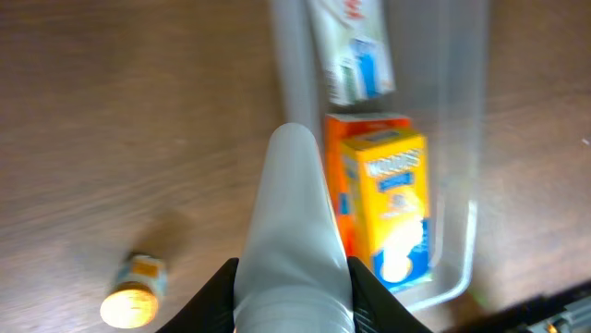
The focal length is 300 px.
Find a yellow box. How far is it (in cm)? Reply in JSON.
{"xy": [384, 154], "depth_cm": 22.7}
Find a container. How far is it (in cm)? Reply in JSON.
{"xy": [438, 28], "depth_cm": 30.0}
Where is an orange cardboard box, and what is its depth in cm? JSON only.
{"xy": [345, 125], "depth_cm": 25.8}
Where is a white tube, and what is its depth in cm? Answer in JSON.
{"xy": [292, 285], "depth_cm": 7.4}
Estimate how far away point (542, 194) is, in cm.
40.4
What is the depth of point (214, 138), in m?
0.276
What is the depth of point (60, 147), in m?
0.247
